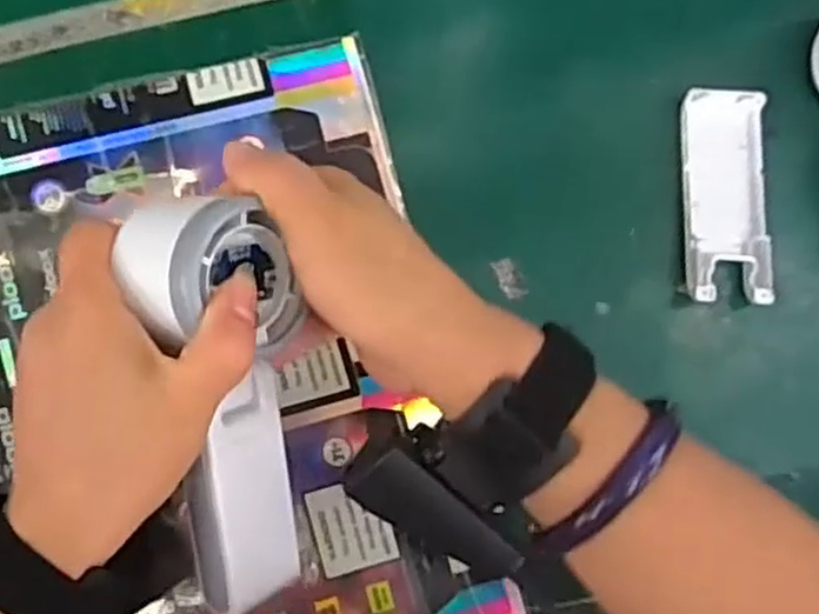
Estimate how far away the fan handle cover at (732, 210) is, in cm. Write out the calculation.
Opposite edges: (706, 88), (713, 303)
True size: about 10.7 cm
Size in pixels = sqrt((713 - 706)^2 + (303 - 88)^2) = 215 px
Focal length: about 860 px
Depth = focal length * true size / size in pixels = 860 * 10.7 / 215 = 42.8 cm
